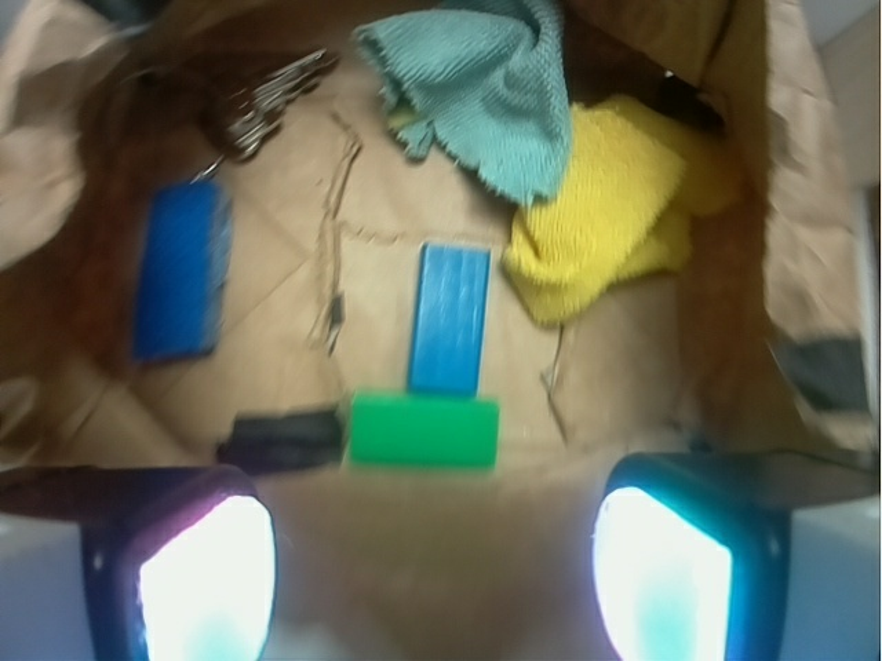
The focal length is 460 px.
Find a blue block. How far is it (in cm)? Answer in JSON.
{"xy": [451, 317], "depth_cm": 18.9}
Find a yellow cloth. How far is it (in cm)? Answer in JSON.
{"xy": [600, 207], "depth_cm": 16.9}
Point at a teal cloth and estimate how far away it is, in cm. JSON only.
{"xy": [483, 83], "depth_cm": 17.5}
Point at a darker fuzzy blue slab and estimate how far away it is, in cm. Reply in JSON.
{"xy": [181, 270], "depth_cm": 18.0}
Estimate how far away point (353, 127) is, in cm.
19.9
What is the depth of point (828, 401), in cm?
9.7
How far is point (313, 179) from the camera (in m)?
0.20
